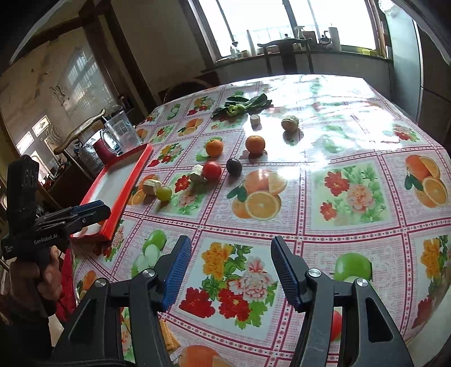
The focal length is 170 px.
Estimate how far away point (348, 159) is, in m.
0.21
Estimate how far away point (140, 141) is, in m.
0.52
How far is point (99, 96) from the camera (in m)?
1.17
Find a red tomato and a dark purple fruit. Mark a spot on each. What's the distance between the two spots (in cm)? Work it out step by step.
Red tomato: pixel (212, 170), depth ≈ 26.6 cm
Dark purple fruit: pixel (234, 166), depth ≈ 26.3 cm
Gap in the image plane ≈ 3.4 cm
Depth gap = 26.6 - 26.3 = 0.3 cm
Straight-line distance = √(gap in the image plane² + depth gap²) = √(3.4² + 0.3²) = 3.4 cm
